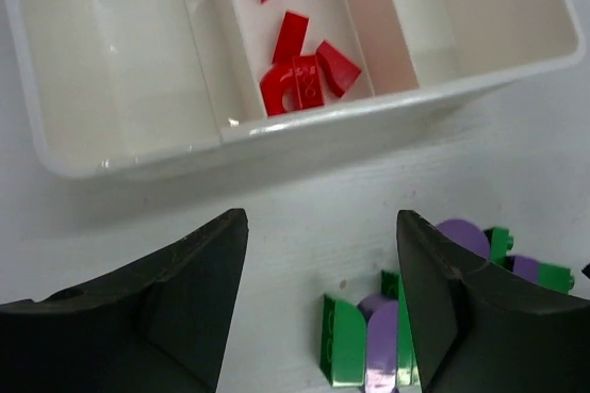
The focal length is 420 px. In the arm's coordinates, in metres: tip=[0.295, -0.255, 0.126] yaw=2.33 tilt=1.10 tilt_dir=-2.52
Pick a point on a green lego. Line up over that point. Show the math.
Green lego: at (346, 339)
Going straight down, the gripper lands at: (287, 234)
Error right in the image ≈ 0.031 m
Error up in the image ≈ -0.059 m
Image right, in the arm's axes = (cos(yaw), sin(yaw)) = (cos(2.33), sin(2.33)) = (-0.688, 0.725)
Image up, in the arm's axes = (-sin(yaw), cos(yaw)) = (-0.725, -0.688)
Move = error right × image right + error up × image up = 0.031 × (-0.688, 0.725) + (-0.059) × (-0.725, -0.688) = (0.021, 0.063) m
New position = tip + move = (0.295, -0.255) + (0.021, 0.063) = (0.316, -0.192) m
Distance to move = √(0.021² + 0.063²) = 0.066 m
Lined up already (within 0.02 m)? 0.066 ≥ 0.02, so no
